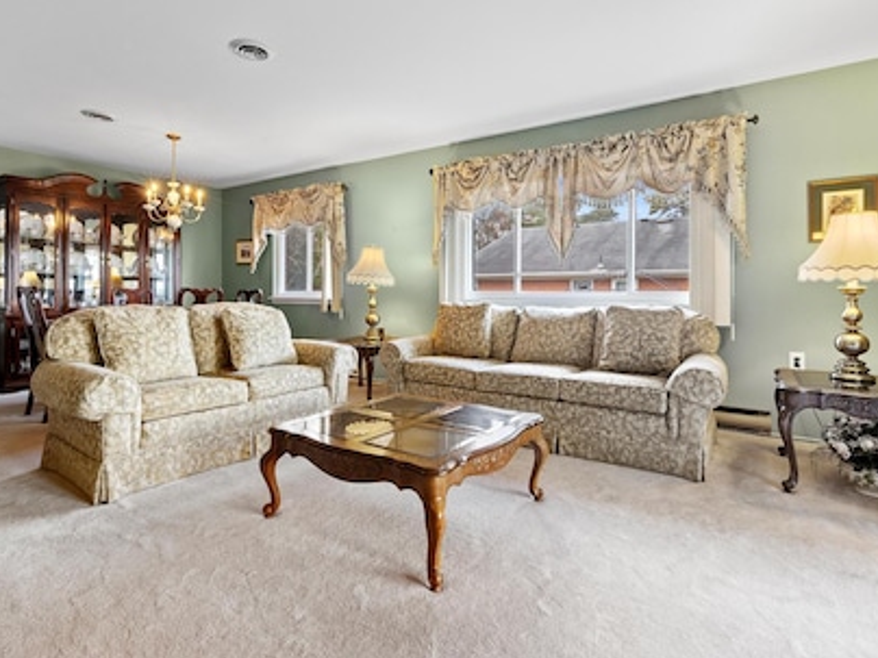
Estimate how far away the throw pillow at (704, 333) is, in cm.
332.6
